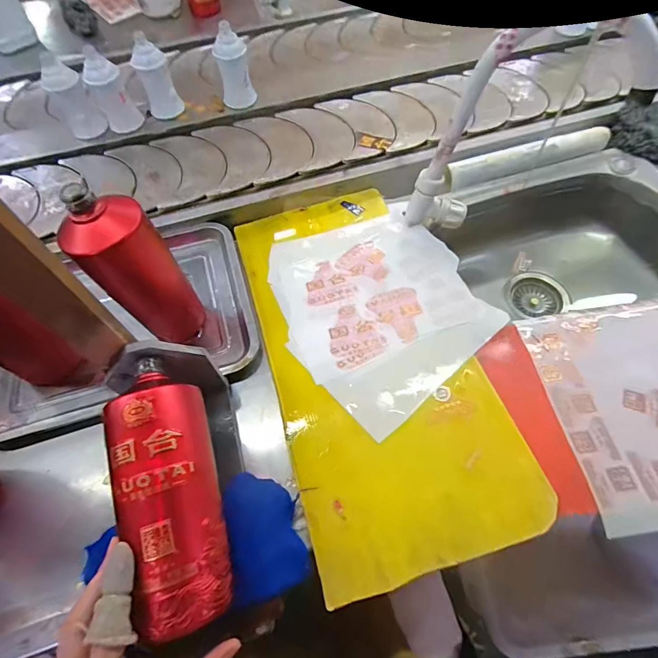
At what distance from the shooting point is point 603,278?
651mm

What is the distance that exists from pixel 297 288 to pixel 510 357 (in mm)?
290

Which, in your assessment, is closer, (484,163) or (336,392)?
(336,392)

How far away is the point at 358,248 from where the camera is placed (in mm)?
562

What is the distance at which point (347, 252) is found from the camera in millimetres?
562

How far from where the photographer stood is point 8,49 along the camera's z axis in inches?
36.47

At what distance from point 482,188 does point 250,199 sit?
38.7cm

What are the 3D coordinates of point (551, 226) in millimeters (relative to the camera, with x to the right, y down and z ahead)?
(397, -182, 669)

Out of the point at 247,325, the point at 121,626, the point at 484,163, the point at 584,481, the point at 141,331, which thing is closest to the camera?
the point at 121,626

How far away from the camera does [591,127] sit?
637mm

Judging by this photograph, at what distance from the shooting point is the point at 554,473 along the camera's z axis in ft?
1.260

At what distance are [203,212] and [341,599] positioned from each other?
53.0 cm

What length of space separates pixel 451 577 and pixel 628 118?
3.502 ft

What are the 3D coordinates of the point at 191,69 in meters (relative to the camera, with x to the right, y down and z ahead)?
(-0.291, -0.548, 0.793)

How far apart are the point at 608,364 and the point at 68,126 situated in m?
0.917

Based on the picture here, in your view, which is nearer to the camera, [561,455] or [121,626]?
[121,626]

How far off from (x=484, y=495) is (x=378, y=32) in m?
0.975

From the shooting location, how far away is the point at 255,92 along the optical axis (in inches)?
27.69

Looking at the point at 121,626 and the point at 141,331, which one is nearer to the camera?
the point at 121,626

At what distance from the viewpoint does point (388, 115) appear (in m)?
0.697

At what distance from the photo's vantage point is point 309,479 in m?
0.394

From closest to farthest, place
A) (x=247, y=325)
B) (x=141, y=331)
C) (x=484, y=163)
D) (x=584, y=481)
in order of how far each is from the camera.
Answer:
(x=584, y=481)
(x=247, y=325)
(x=141, y=331)
(x=484, y=163)

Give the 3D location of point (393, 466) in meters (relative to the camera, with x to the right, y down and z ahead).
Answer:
(0.067, 0.143, 0.391)
